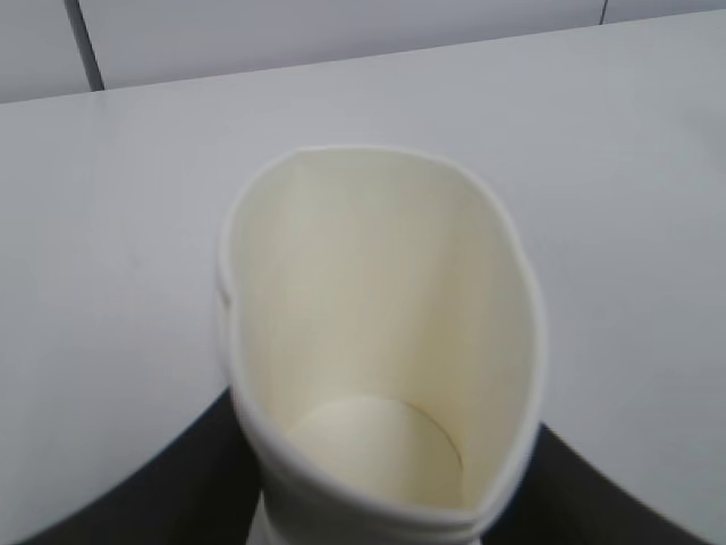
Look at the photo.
Tell me which of the spot at [420, 210] and the spot at [304, 69] sits nearer to the lens. Going with the spot at [420, 210].
Between the spot at [631, 265] and the spot at [17, 359], which is nearer the lens? Should be the spot at [17, 359].
How far apart, point to point, are the spot at [543, 387] and the spot at [694, 411]? Just about 4.6 cm.
